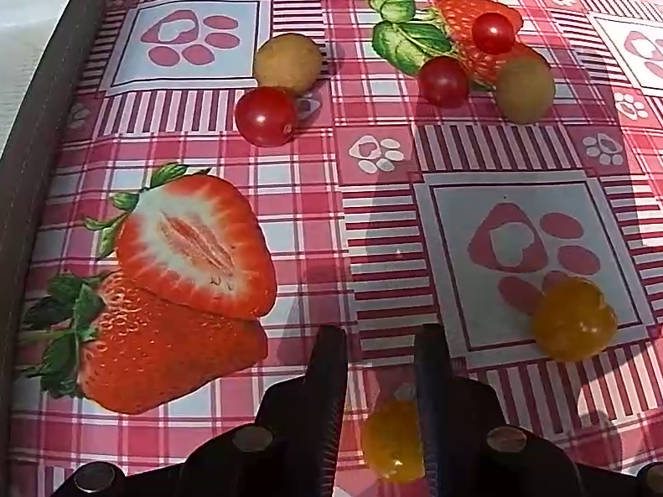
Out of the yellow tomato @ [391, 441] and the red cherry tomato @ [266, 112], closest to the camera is the yellow tomato.
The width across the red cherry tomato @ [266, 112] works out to 22 mm.
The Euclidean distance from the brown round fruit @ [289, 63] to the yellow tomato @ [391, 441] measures 136 mm.
